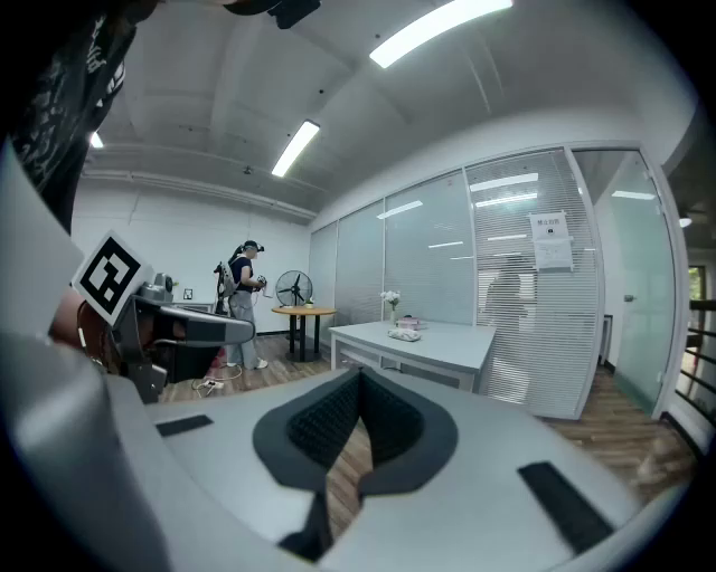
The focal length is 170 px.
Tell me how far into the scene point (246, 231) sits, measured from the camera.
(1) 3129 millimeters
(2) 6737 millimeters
1
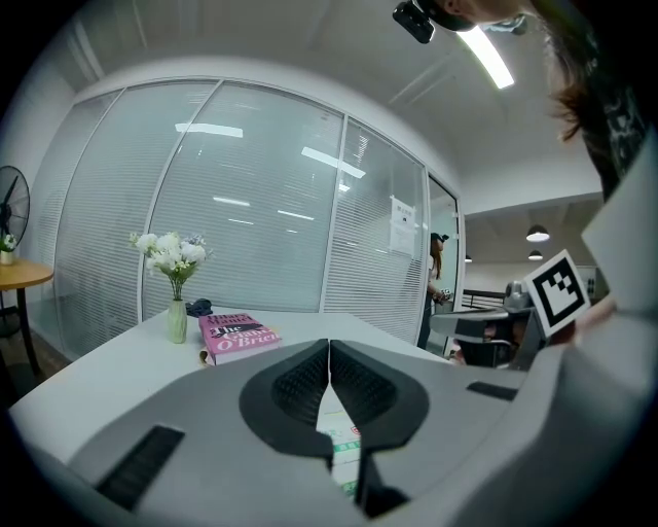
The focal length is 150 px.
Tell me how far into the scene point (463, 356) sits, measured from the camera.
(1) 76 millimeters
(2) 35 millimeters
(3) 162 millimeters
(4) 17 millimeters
3
